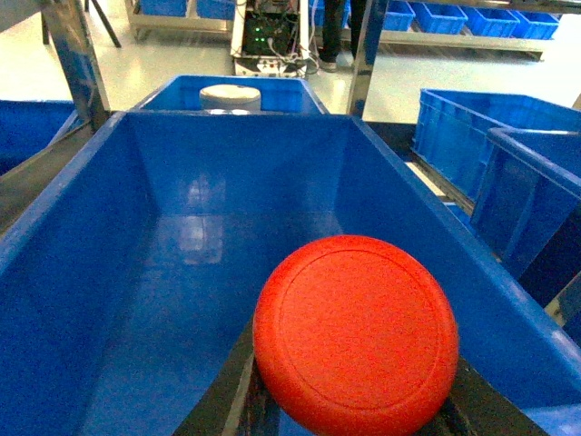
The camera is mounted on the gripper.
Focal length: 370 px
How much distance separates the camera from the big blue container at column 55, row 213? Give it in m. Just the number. 0.300
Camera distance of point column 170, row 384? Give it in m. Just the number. 0.357
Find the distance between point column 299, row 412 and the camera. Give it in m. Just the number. 0.061
